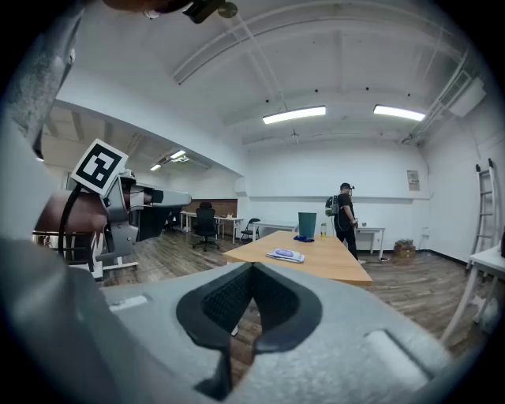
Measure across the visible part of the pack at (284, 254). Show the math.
Physical span ≈ 20.1 cm
Edges: (270, 252), (304, 258)
Span in pixels = √((304 - 270)² + (258 - 252)²) = 35 px
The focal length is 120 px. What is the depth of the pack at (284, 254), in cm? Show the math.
Depth = focal length · physical span / span in pixels = 120 · 20.1 / 35 = 68.9 cm
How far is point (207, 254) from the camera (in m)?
2.371
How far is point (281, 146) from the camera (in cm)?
343.9
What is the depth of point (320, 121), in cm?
243.8
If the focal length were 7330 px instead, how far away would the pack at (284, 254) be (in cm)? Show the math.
Depth = focal length · physical span / span in pixels = 7330 · 20.1 / 35 = 4209.5 cm
